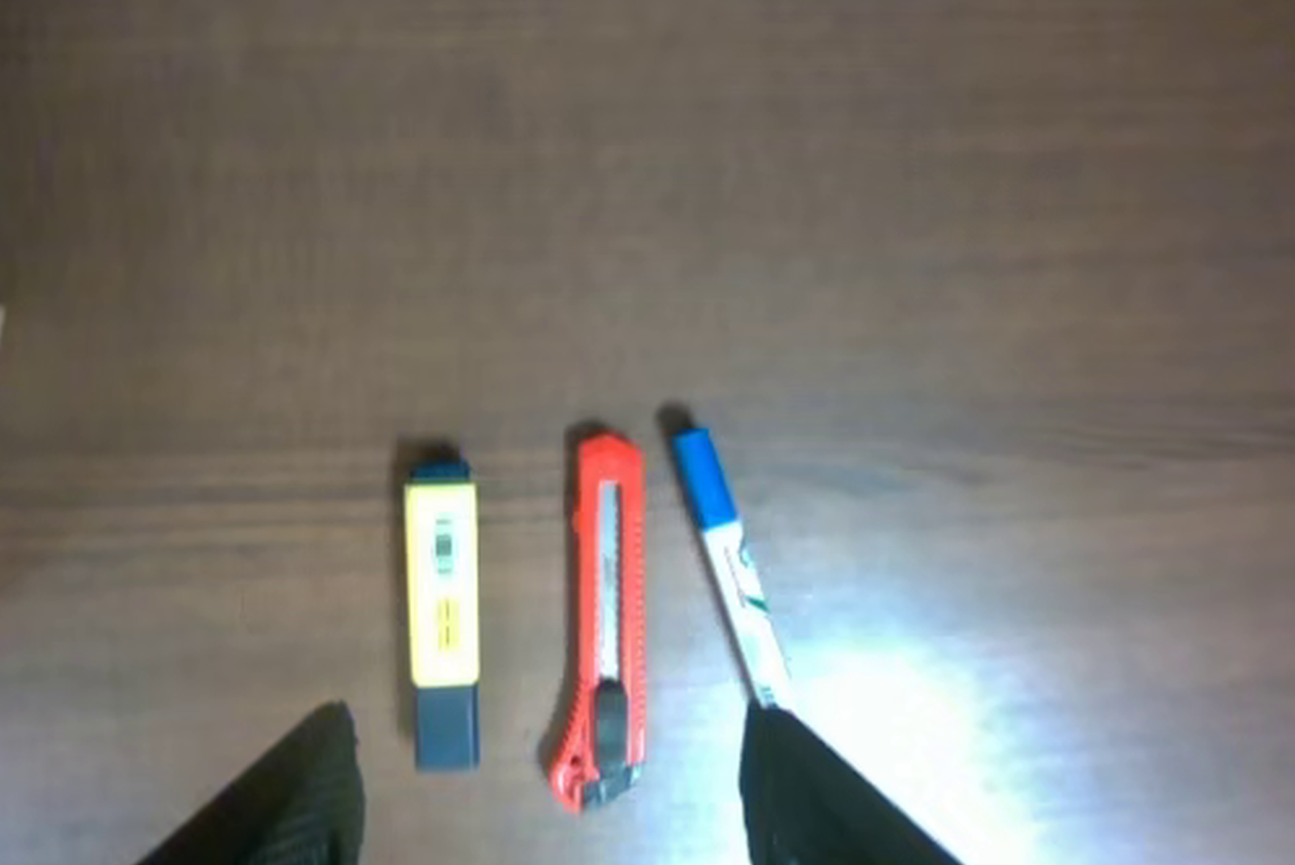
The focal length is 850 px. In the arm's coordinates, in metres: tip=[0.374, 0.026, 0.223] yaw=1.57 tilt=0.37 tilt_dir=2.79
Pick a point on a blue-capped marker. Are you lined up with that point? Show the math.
Blue-capped marker: pixel (694, 442)
Going straight down, the gripper lands at: (478, 480)
Error right in the picture ≈ 0.081 m
Error up in the picture ≈ 0.015 m
Picture right, in the arm's axes = (cos(yaw), sin(yaw)) = (cos(1.57), sin(1.57)) = (0.001, 1.000)
Picture up, in the arm's axes = (-sin(yaw), cos(yaw)) = (-1.000, 0.001)
Move = error right × picture right + error up × picture up = 0.081 × (0.001, 1.000) + 0.015 × (-1.000, 0.001) = (-0.015, 0.081) m
Target = tip + move = (0.374, 0.026) + (-0.015, 0.081) = (0.359, 0.107) m
Distance to move = √((-0.015)² + 0.081²) = 0.082 m
Lined up (within 0.02 m)? 0.082 ≥ 0.02, so no
